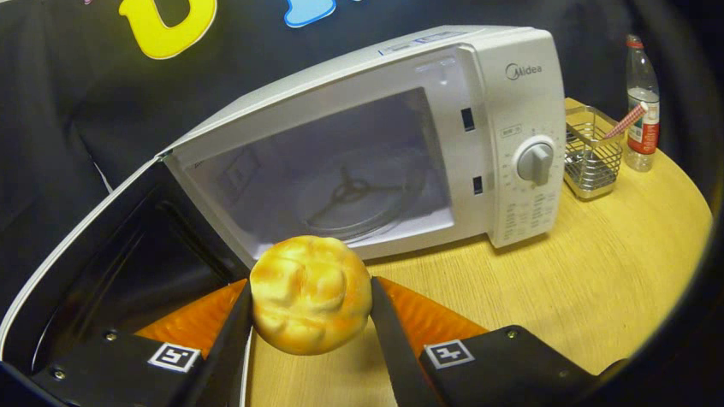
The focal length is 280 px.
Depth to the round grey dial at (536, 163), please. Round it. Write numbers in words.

twenty centimetres

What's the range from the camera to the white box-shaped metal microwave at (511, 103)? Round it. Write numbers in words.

seventeen centimetres

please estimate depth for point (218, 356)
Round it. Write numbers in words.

seven centimetres

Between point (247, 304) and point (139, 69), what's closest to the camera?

point (247, 304)

